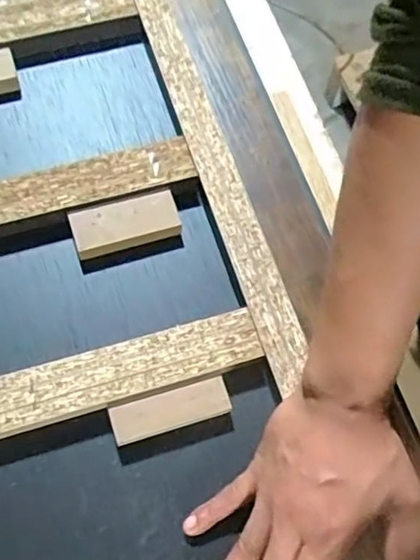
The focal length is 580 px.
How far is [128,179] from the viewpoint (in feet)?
1.439

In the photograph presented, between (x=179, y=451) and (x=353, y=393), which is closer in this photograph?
(x=353, y=393)

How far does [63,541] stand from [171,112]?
0.345 m

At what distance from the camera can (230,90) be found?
1.608 ft

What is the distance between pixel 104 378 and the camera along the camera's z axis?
38.0cm

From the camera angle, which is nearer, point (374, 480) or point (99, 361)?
point (374, 480)

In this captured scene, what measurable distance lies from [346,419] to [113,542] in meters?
0.170

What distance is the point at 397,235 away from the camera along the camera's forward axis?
30.8cm

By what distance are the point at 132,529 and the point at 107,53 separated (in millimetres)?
389

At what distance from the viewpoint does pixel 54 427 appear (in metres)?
0.385

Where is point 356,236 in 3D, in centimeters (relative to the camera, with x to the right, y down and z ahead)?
(7.9, -2.3, 31.9)

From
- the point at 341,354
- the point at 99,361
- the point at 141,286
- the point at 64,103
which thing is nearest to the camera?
the point at 341,354

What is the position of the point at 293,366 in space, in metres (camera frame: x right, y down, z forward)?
(0.056, 0.059, 0.395)

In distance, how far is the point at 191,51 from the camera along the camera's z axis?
1.621ft

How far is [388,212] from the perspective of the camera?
11.98 inches

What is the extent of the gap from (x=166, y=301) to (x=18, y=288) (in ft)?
0.366

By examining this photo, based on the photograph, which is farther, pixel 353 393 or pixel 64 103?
pixel 64 103

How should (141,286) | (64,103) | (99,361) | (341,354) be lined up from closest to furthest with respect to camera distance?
(341,354), (99,361), (141,286), (64,103)

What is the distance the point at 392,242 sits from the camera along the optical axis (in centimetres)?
30.9

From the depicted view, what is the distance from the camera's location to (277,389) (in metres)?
0.408

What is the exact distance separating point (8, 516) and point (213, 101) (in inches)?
13.72

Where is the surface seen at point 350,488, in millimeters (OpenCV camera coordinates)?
(79, 118, 330)

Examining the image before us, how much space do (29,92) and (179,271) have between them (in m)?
0.201
